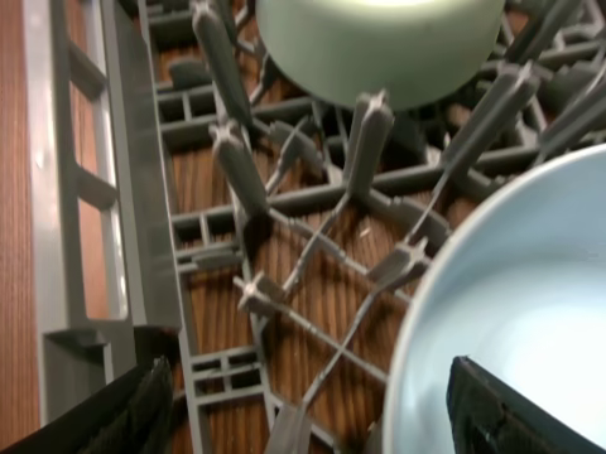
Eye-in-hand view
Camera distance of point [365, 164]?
172 millimetres.
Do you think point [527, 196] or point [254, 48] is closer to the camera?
Point [527, 196].
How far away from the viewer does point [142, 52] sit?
225 millimetres.
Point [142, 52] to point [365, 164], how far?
144 millimetres.
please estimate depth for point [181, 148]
236 millimetres.
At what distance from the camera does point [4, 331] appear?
221 millimetres.
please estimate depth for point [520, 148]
210 millimetres.
